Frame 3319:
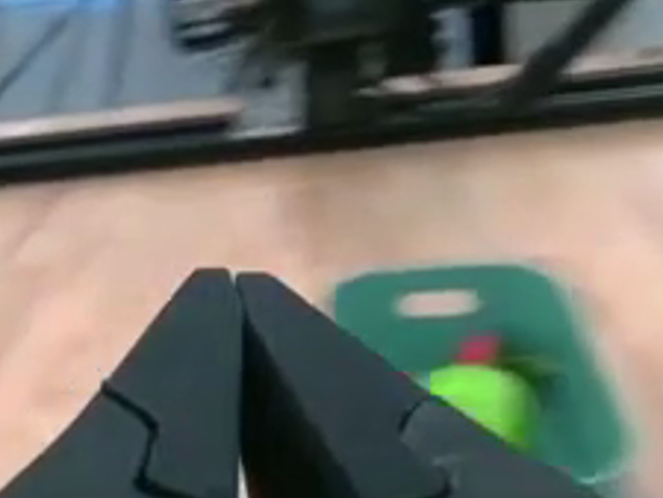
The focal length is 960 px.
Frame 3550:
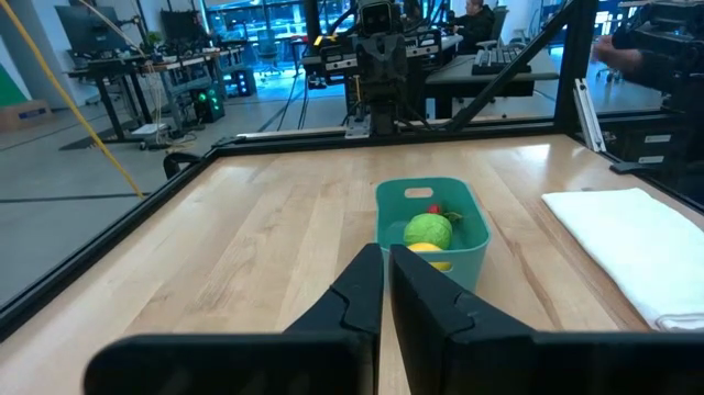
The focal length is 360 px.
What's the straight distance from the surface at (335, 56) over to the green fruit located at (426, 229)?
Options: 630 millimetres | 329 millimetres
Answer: 329 millimetres
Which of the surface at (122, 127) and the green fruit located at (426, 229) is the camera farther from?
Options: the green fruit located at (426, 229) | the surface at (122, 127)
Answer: the surface at (122, 127)
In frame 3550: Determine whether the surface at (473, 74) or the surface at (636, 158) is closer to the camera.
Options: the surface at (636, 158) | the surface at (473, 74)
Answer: the surface at (636, 158)
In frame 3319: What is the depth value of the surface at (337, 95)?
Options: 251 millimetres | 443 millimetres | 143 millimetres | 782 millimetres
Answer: 782 millimetres
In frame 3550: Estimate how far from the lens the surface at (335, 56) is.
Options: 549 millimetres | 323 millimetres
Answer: 549 millimetres
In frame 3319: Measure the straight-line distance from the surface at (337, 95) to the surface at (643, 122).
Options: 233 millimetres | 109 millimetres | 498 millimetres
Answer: 233 millimetres
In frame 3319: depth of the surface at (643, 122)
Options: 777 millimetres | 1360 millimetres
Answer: 777 millimetres
